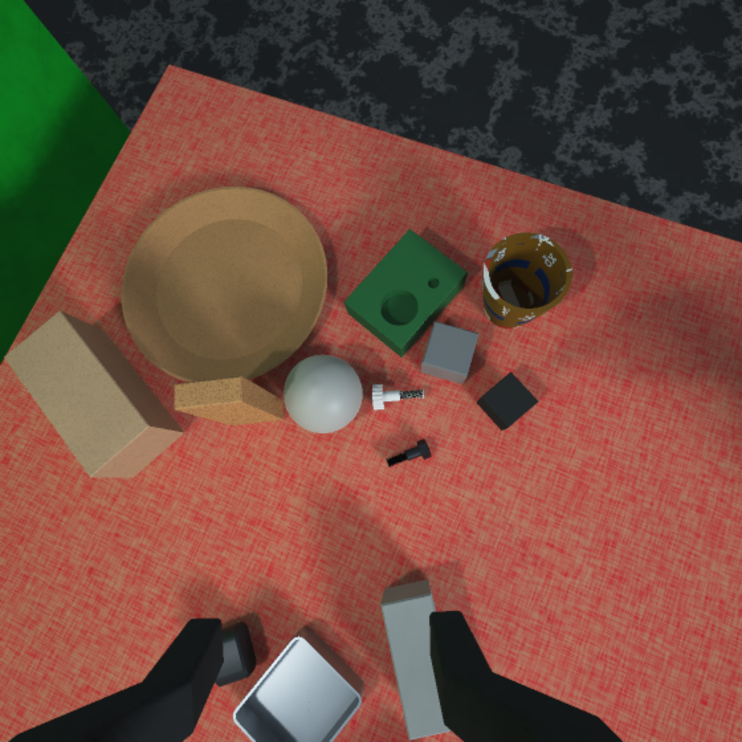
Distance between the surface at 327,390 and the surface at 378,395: 5 cm
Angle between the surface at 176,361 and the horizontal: 30 degrees
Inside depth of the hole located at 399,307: 1 cm
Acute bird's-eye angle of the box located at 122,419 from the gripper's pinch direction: 50 degrees
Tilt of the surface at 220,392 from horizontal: 0 degrees
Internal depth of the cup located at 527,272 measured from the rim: 6 cm
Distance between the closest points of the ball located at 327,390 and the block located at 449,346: 5 cm
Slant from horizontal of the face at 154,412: 90 degrees
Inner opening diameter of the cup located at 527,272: 5 cm
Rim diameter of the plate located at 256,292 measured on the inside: 17 cm
